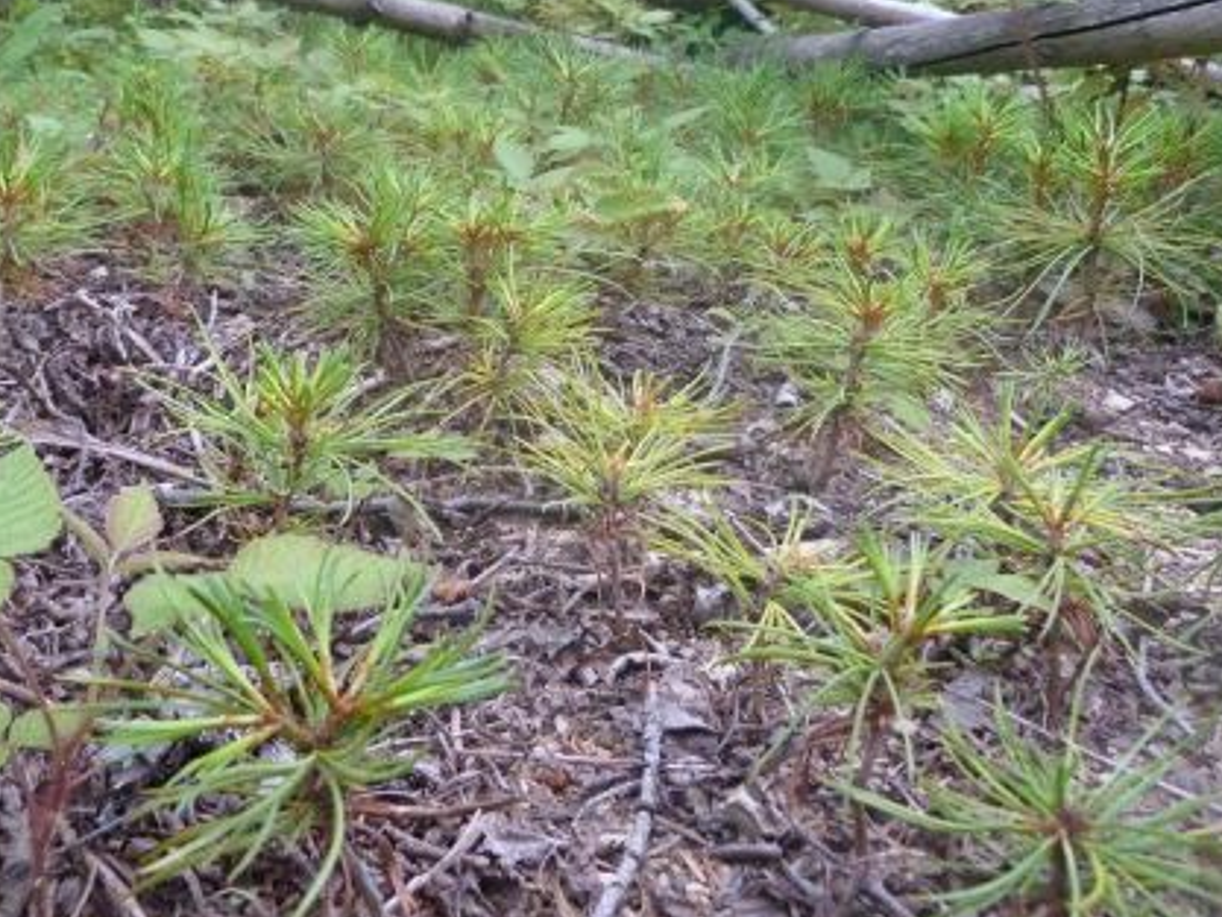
**the depth at the leafy green plant at (288, 725)? Use a full sentence.**
Relative to the camera, the leafy green plant at (288, 725) sits at a depth of 48.6 centimeters.

**Quick check: width of the leafy green plant at (288, 725)? Use a full sentence.**
The estimated width of the leafy green plant at (288, 725) is 12.5 centimeters.

